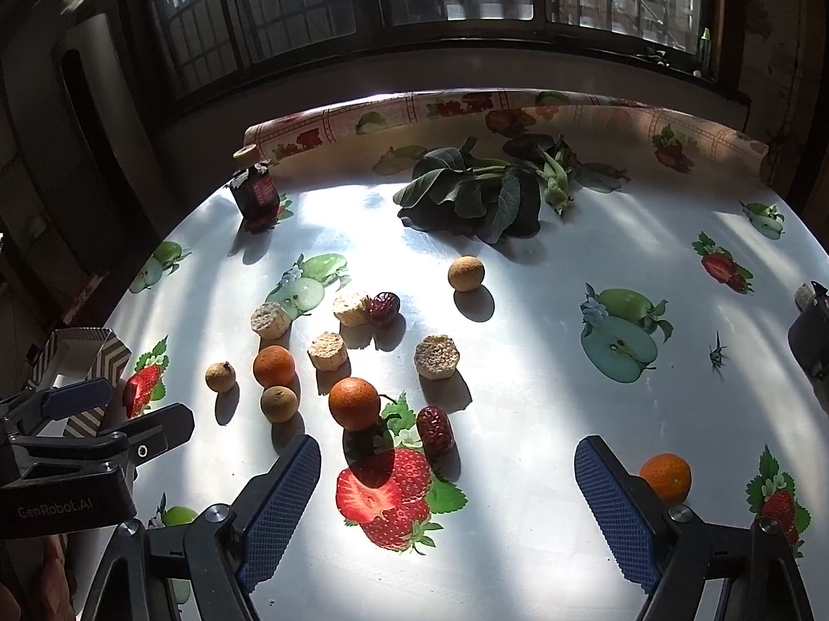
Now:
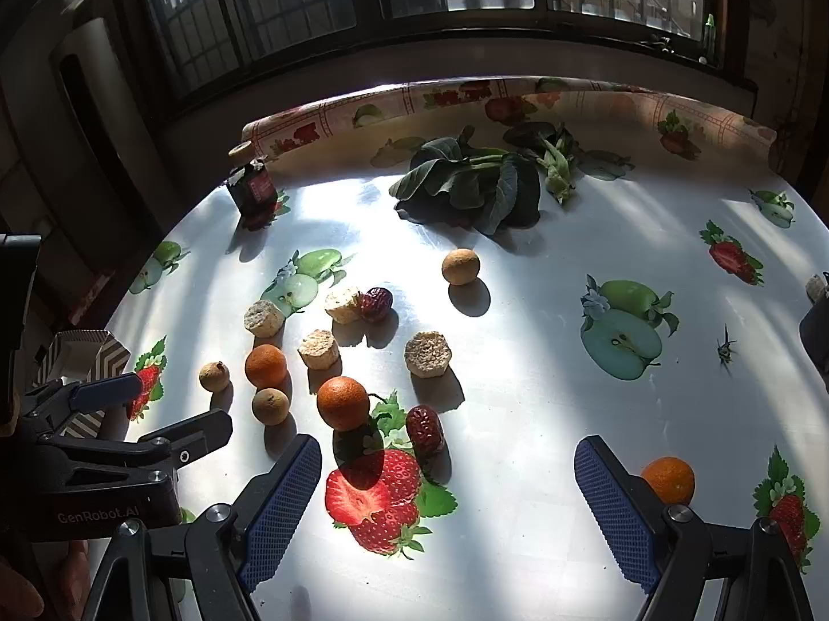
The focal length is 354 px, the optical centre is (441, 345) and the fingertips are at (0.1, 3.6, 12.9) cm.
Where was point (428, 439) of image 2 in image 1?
[439, 438]
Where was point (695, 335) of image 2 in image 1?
[688, 341]
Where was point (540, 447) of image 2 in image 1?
[545, 446]
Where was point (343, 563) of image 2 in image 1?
[356, 560]
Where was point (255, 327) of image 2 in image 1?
[262, 329]
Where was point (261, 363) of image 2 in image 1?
[270, 364]
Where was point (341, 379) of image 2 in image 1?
[353, 380]
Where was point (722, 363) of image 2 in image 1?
[714, 367]
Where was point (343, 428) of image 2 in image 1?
[354, 427]
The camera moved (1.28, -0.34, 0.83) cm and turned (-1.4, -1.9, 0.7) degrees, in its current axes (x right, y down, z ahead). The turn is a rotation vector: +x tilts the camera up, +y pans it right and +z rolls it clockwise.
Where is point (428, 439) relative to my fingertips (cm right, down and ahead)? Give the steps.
Same point in image 1: (439, 438)
Lens distortion: small
With the camera's turn undone = (439, 438) rotated by (1.4, 1.9, -0.7) degrees = (452, 429)
Parallax in x = 452 - 428 = 24 px
Pixels from centre = 452 - 441 = 11 px
Depth = (focal length · move right - pixels from centre · move ahead) / parallax = (354 · 1.28 - 11 · 0.83) / 24 = (453.12 - 9.13) / 24 = 443.99 / 24 = 18.5 cm
Right of the camera = (x - centre x) · depth / focal length = (428 - 441) · 18.5 / 354 = -0.7 cm
Down from the camera = (y - centre y) · depth / focal length = (439 - 345) · 18.5 / 354 = 4.9 cm
From the fingertips = (right, down, depth) - fingertips = (-0.7, 4.9, 18.5) - (0.1, 3.6, 12.9) = (-0.8, 1.3, 5.6) cm
Between the fingers? no
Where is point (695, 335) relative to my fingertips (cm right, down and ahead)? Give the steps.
Same point in image 1: (688, 341)
Lens distortion: large, but it has little effect on this depth
With the camera's turn undone = (688, 341) rotated by (1.4, 1.9, -0.7) degrees = (706, 329)
Parallax in x = 706 - 695 = 11 px
Pixels from centre = 706 - 441 = 265 px
Depth = (focal length · move right - pixels from centre · move ahead) / parallax = (354 · 1.28 - 265 · 0.83) / 11 = (453.12 - 219.95) / 11 = 233.17 / 11 = 21.2 cm
Right of the camera ≈ 18.7 cm
Down from the camera ≈ -0.8 cm
From the fingertips = (right, down, depth) - fingertips = (18.7, -0.8, 21.2) - (0.1, 3.6, 12.9) = (18.6, -4.4, 8.3) cm
Between the fingers? no
